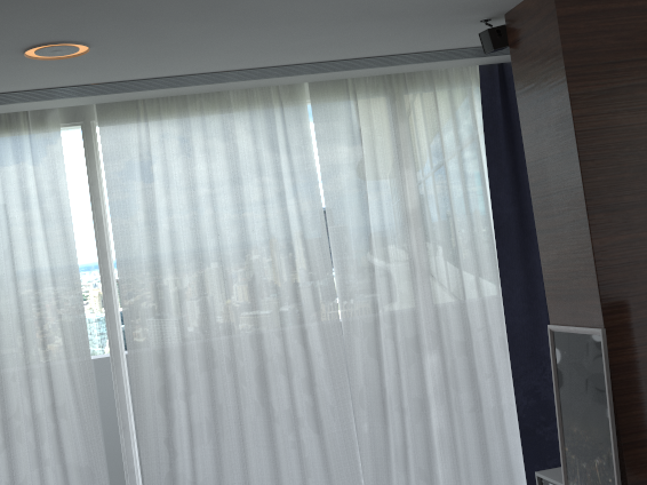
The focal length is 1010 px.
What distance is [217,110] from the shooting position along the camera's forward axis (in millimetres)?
5278

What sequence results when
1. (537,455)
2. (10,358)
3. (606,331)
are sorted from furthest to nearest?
(537,455)
(10,358)
(606,331)

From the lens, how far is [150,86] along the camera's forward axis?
4817 millimetres

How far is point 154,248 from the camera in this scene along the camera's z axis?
512 cm

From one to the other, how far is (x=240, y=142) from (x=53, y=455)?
1858 millimetres

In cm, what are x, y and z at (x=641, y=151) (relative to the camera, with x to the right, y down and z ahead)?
(123, -35, 389)

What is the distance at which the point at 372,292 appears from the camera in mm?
5327

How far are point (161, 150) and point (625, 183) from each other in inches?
95.0

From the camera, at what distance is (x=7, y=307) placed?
5.11 metres

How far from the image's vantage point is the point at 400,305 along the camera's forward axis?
215 inches

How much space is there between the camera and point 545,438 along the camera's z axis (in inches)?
217

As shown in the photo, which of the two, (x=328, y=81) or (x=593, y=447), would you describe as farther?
(x=328, y=81)

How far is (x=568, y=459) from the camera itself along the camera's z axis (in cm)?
423

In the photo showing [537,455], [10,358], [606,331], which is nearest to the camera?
[606,331]

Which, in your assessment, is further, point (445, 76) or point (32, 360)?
point (445, 76)

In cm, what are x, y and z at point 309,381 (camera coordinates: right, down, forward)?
(-7, 72, 526)

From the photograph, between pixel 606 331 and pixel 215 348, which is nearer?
pixel 606 331

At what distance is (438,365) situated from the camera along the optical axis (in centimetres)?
544

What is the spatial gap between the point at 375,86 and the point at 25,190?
1.92 meters

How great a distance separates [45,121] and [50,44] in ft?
4.73

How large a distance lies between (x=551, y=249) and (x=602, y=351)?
55 centimetres

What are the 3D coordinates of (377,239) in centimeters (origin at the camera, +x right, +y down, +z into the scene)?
(29, -2, 543)

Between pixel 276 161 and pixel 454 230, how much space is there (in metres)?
1.03
